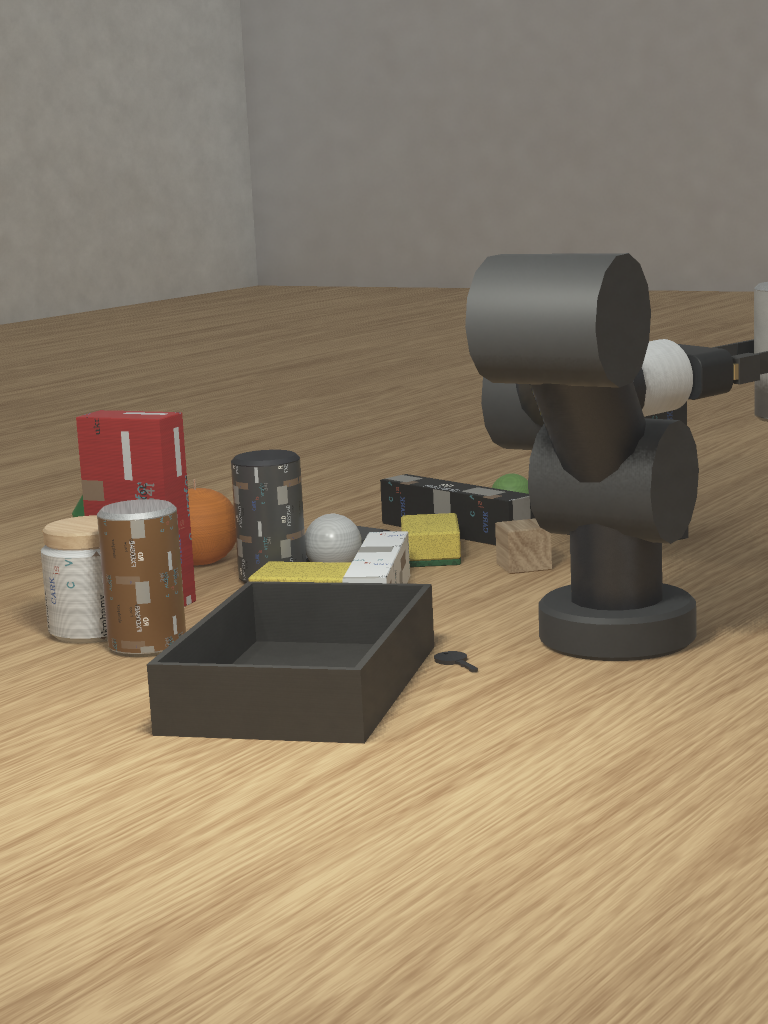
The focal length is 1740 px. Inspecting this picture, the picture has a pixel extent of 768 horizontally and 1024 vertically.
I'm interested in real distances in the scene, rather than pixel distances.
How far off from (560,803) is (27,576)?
0.811 m

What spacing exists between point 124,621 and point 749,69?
121.85 inches

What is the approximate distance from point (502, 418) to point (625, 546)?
0.667 feet

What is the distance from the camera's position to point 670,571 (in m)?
1.637

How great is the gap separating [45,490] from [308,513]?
400 millimetres

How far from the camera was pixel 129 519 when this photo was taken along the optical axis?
1.418m

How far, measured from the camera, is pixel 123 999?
867 millimetres

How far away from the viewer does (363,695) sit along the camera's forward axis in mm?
1211

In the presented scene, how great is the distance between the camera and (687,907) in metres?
0.937

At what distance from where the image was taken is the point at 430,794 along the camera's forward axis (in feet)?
3.659

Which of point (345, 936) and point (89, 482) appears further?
point (89, 482)

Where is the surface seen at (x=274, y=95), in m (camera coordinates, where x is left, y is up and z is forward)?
(0.311, 1.183, 4.940)

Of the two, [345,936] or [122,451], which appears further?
[122,451]

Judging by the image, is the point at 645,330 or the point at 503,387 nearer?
the point at 645,330

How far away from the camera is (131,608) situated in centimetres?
143.4

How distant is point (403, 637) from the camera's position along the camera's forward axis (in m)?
1.327

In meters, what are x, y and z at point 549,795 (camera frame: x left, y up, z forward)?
(-0.105, -0.180, 1.104)
